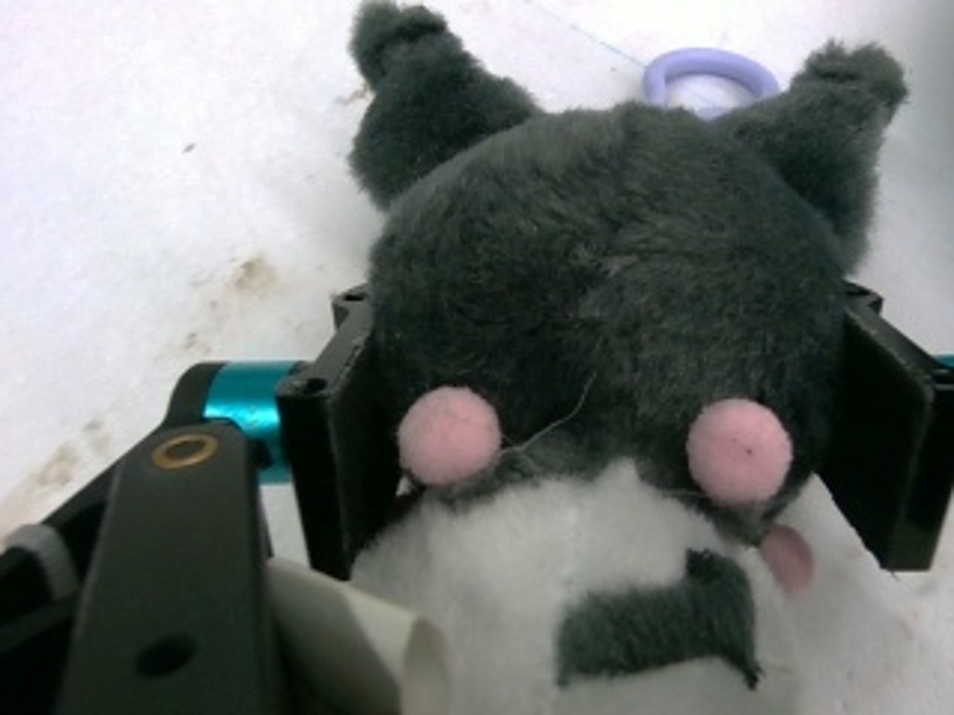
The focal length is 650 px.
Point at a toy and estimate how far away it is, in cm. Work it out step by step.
Location: (615, 251)
Endpoints: (375, 352), (832, 394)
Size in pixels = √((832 − 375)² + (394 − 352)²) = 459 px
Physical size ≈ 5.8 cm
Distance from the camera = focal length × physical size ÷ size in pixels = 650 × 5.8 ÷ 459 = 8.2 cm
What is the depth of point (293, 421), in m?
0.074
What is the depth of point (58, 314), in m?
0.135
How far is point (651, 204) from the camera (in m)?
0.076
